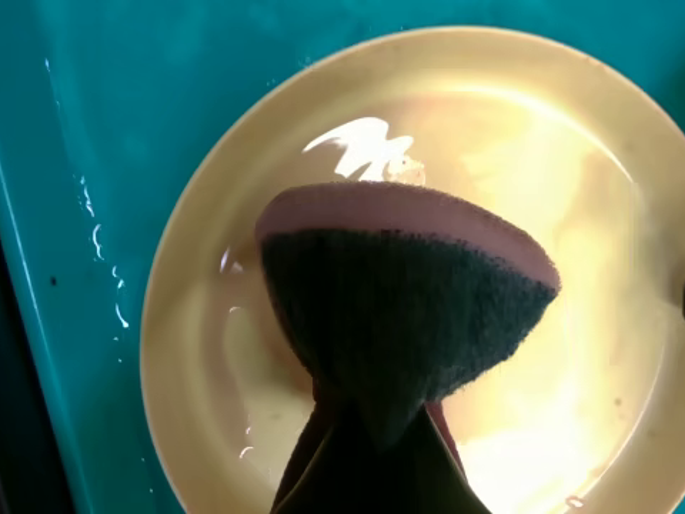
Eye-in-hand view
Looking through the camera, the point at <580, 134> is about 14.9 cm away.
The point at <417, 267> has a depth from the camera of 7.9 cm.
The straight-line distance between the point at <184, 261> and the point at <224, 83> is 5.4 cm.
